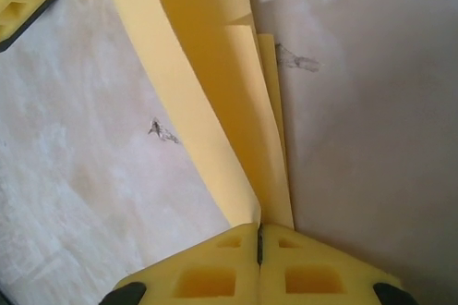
does the gripper need to shift left to line up with the paper at column 205, row 19
Yes or no?
Answer:
yes
Please estimate how far the paper at column 205, row 19 lies ahead of the gripper tips along its pointing axis. Reply in plain English.
Answer:
Around 1.0 centimetres forward.
